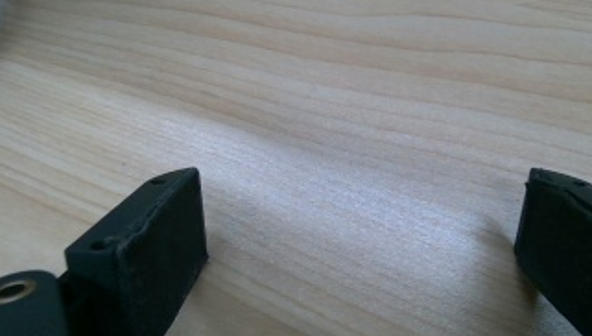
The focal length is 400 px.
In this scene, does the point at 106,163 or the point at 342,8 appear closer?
the point at 106,163

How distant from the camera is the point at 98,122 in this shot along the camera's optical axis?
0.415 feet

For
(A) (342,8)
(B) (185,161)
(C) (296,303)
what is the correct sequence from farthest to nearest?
(A) (342,8)
(B) (185,161)
(C) (296,303)

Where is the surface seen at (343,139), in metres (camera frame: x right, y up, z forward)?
(0.014, 0.008, 0.117)

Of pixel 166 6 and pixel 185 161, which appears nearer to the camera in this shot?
pixel 185 161

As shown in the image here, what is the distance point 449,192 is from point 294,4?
0.286 feet

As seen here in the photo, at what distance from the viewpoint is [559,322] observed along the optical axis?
0.292ft

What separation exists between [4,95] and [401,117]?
12.5cm

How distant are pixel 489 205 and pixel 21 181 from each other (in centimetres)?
13.0

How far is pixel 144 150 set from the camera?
12.0 cm

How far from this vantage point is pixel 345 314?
0.308ft

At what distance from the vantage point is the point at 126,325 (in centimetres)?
6.4

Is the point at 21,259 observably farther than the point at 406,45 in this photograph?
No

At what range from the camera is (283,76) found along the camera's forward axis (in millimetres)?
130

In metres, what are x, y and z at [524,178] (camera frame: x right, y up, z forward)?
(0.064, -0.003, 0.107)

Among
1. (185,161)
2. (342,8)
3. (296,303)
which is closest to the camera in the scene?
(296,303)

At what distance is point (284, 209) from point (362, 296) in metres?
0.03

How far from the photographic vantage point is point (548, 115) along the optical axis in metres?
0.12

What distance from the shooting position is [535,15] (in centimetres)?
13.6

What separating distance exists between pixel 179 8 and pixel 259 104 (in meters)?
0.05

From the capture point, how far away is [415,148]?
0.375 feet

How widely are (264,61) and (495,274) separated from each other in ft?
0.31

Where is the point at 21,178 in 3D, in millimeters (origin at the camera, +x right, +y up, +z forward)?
(-77, -3, 119)
